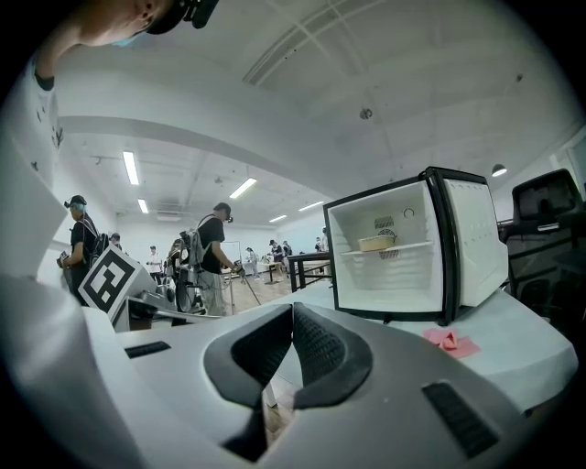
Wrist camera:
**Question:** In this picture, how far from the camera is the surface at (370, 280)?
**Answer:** That's 62.4 cm.

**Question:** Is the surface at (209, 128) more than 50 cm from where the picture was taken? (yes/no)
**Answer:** Yes

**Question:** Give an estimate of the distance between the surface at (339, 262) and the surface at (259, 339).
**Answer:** Best guess: 52.8 cm.

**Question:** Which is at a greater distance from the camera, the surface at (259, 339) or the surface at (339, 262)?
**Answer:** The surface at (339, 262) is farther.

